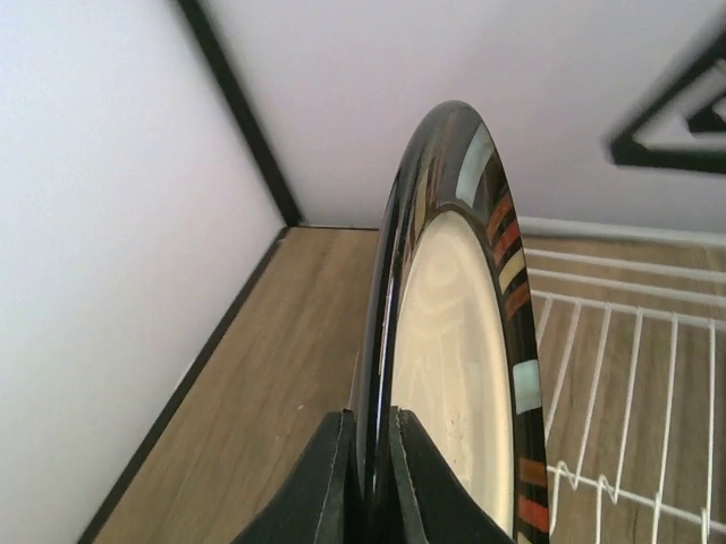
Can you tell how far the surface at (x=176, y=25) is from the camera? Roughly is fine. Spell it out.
Fifty-six centimetres.
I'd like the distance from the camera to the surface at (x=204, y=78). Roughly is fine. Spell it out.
Sixty-one centimetres.
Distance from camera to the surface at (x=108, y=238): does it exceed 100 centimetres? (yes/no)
No.
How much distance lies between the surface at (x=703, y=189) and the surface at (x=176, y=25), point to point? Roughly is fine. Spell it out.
Sixty-nine centimetres.
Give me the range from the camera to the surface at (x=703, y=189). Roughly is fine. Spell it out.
Fifty-three centimetres.
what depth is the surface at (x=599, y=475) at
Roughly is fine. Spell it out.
Thirty-nine centimetres.
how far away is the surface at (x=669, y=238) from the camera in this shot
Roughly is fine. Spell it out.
Fifty-six centimetres.
